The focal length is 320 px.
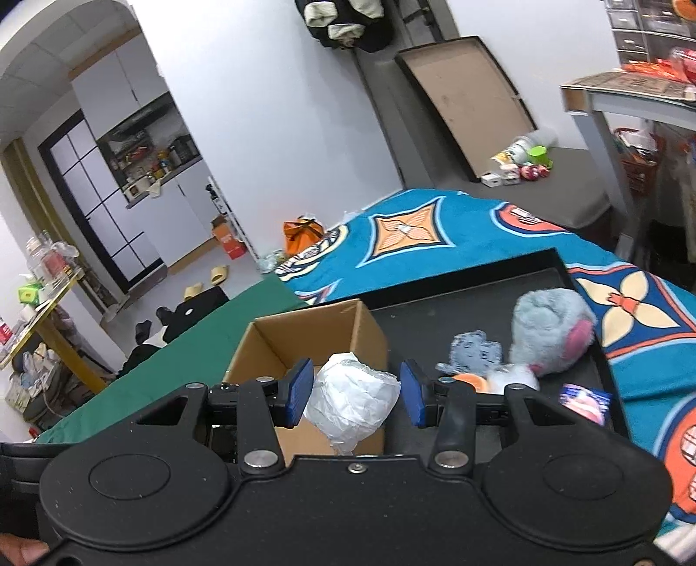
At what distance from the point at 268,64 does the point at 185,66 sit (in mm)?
404

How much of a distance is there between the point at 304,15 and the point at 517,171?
3.519ft

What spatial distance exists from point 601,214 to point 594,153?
15.9cm

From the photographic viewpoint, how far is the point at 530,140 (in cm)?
71.0

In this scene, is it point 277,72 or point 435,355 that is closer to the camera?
point 435,355

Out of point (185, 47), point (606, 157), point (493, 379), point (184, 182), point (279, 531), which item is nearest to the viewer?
point (279, 531)

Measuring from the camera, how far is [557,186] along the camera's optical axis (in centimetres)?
60.8

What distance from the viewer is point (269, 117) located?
137.8cm

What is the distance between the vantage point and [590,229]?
0.473 metres

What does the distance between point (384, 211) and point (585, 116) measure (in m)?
0.489

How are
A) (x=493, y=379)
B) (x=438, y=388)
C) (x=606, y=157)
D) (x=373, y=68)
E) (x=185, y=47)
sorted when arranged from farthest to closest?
1. (x=373, y=68)
2. (x=185, y=47)
3. (x=606, y=157)
4. (x=493, y=379)
5. (x=438, y=388)

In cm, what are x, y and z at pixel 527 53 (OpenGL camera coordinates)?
(49.4, 67.5, -66.1)

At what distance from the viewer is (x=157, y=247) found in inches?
94.90

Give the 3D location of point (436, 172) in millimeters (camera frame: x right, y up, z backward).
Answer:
(208, 299, -798)

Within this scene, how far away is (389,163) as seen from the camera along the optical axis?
5.718 ft

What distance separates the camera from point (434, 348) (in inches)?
14.98

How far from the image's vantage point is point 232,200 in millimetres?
1474

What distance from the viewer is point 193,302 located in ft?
4.403

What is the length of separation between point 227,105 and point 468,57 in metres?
1.085

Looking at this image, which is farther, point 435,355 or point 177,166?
point 177,166

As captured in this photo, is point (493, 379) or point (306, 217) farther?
point (306, 217)

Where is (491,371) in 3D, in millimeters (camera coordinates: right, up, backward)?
(134, -85, -297)

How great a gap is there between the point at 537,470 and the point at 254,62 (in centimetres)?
168.7
